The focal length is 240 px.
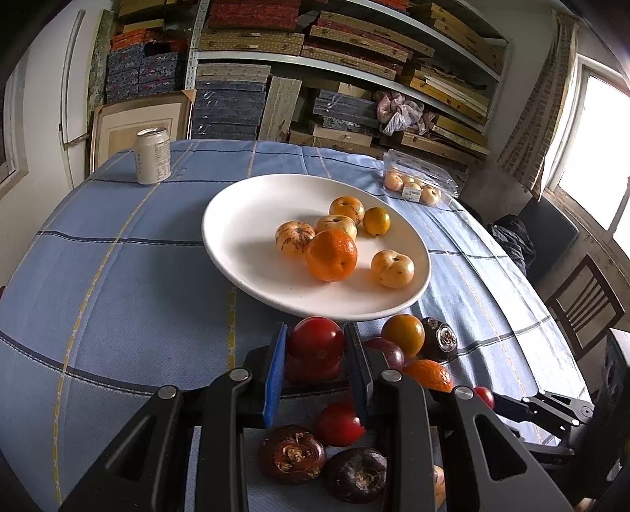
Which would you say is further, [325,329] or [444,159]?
[444,159]

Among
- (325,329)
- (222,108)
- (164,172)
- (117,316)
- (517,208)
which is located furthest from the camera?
(517,208)

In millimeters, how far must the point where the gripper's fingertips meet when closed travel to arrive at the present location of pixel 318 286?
100

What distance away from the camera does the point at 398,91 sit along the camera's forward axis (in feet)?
3.53

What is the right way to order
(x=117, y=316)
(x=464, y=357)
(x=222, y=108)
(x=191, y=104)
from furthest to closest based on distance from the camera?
1. (x=222, y=108)
2. (x=191, y=104)
3. (x=464, y=357)
4. (x=117, y=316)

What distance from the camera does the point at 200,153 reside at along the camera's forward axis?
17.24 inches

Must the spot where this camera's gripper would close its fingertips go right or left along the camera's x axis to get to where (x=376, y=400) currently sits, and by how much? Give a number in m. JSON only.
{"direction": "right", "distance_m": 0.020}

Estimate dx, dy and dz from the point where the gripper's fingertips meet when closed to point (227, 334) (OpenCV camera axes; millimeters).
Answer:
(-71, 18, 49)

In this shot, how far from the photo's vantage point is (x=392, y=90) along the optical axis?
1.10 meters

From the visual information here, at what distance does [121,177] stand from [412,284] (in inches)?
19.59

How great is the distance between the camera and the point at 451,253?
0.35 metres

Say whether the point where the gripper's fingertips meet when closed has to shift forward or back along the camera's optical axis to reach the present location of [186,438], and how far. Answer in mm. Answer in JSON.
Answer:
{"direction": "back", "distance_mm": 73}

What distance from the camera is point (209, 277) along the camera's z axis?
8.53 inches

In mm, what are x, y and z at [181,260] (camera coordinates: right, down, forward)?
(-139, -8, 223)

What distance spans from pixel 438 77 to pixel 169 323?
5.476 ft

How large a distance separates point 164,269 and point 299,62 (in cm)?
124.4

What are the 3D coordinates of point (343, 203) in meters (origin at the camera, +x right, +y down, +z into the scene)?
(0.034, -0.082, 0.295)

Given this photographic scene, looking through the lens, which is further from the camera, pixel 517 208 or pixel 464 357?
pixel 517 208

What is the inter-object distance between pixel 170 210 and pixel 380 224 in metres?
0.28

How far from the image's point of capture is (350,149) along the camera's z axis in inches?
49.84

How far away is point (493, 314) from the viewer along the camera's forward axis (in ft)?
0.88

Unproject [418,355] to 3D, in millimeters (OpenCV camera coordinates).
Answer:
(94, 81, 200)

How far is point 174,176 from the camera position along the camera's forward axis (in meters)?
0.35

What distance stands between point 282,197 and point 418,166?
1.093 ft

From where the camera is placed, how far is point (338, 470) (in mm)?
106

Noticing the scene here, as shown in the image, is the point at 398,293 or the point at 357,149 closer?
the point at 398,293

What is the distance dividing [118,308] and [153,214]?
15.3 cm
